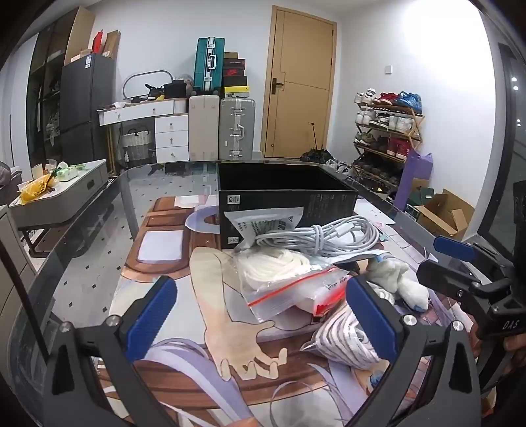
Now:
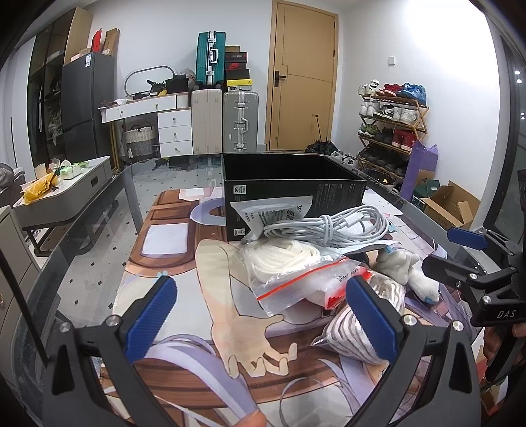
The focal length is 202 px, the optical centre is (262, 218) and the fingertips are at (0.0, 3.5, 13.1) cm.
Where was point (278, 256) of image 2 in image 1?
[269, 264]
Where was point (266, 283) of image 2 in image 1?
[257, 290]
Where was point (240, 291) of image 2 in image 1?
[232, 298]
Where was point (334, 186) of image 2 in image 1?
[326, 196]
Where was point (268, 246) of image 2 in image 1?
[260, 254]
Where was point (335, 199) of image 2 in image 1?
[327, 209]
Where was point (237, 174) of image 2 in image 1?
[231, 184]
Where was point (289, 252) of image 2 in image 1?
[280, 261]
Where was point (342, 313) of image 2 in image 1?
[330, 320]
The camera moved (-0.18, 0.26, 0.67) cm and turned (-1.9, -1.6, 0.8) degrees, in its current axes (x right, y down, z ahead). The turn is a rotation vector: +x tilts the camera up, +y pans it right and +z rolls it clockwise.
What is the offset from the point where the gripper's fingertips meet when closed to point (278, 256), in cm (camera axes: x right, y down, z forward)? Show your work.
Match in image 1: (269, 264)
Lens distortion: small
With the camera's turn undone = (269, 264) rotated by (1.9, 1.6, -0.8) degrees = (275, 257)
Shift in x = 275 - 278 = -3 px, too small to triangulate
Estimated depth ≈ 15.6 cm
Right of the camera = (x - centre x) · depth / focal length = (278 - 262) · 15.6 / 202 = 1.2 cm
Down from the camera = (y - centre y) · depth / focal length = (256 - 218) · 15.6 / 202 = 2.9 cm
Offset = (right, down, depth) - fingertips = (1.2, 2.9, 15.6) - (0.0, 3.5, 13.1) = (1.2, -0.6, 2.5) cm
Would closing now pinch that exact spot? no
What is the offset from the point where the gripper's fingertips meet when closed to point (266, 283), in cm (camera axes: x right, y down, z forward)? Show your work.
Match in image 1: (257, 290)
Lens distortion: small
With the camera's turn undone = (257, 290) rotated by (1.9, 1.6, -0.8) degrees = (264, 283)
Shift in x = 264 - 266 = -2 px, too small to triangulate
Estimated depth ≈ 12.5 cm
Right of the camera ≈ 0.3 cm
Down from the camera ≈ 4.2 cm
Offset = (right, down, depth) - fingertips = (0.3, 4.2, 12.5) - (0.0, 3.5, 13.1) = (0.3, 0.7, -0.6) cm
Would closing now pinch that exact spot? yes
